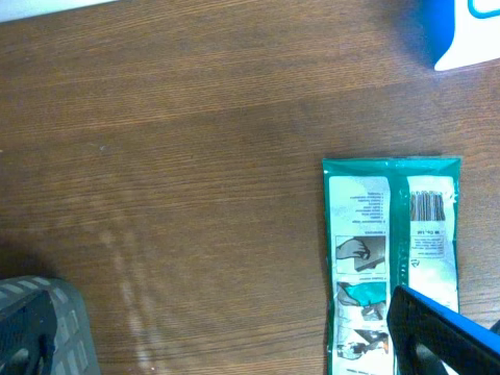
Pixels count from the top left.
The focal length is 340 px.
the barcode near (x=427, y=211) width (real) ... 3.4 centimeters.
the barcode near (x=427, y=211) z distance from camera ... 34.5 centimeters.
